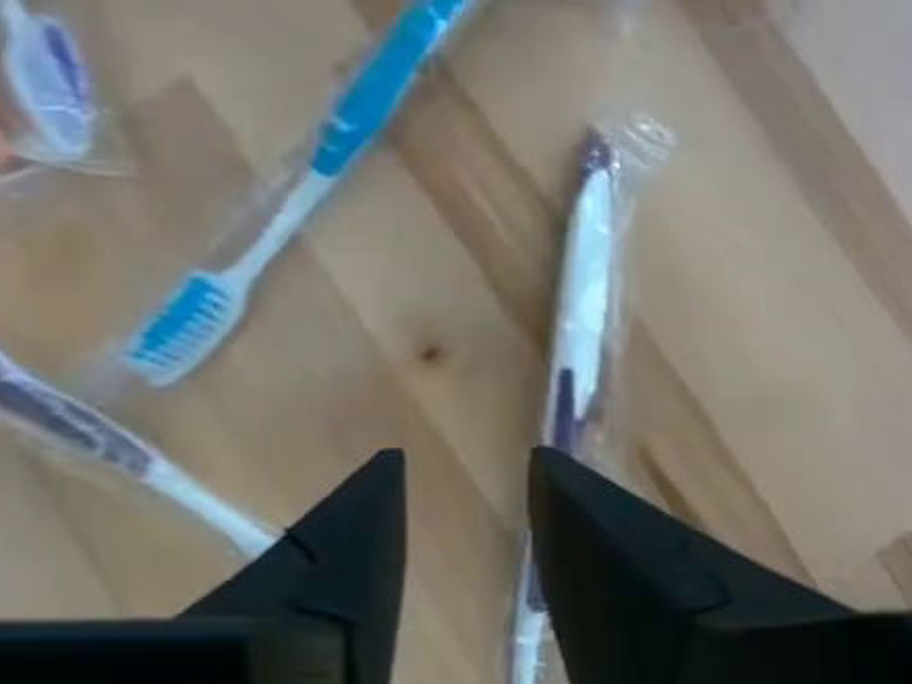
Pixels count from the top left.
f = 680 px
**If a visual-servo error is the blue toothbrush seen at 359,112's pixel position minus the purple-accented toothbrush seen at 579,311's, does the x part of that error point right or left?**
left

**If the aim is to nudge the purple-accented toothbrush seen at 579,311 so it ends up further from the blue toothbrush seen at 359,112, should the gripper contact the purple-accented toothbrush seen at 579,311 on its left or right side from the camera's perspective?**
left

